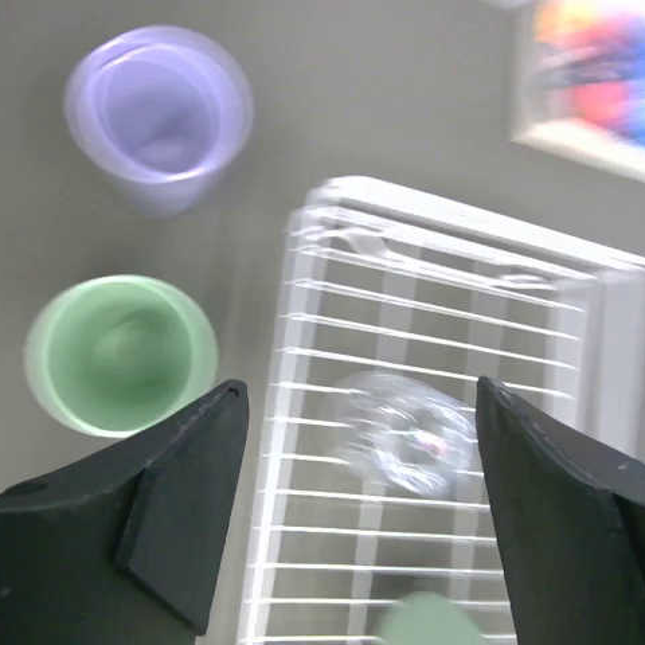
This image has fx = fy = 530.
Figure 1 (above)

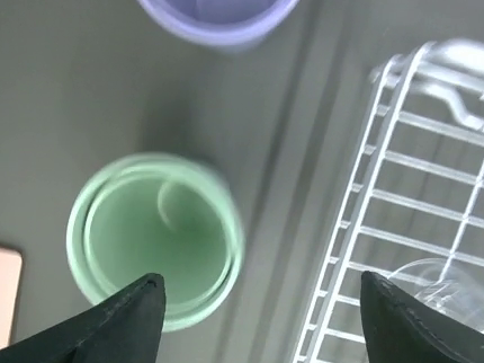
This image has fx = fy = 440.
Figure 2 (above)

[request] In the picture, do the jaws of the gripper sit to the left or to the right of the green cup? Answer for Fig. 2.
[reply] Right
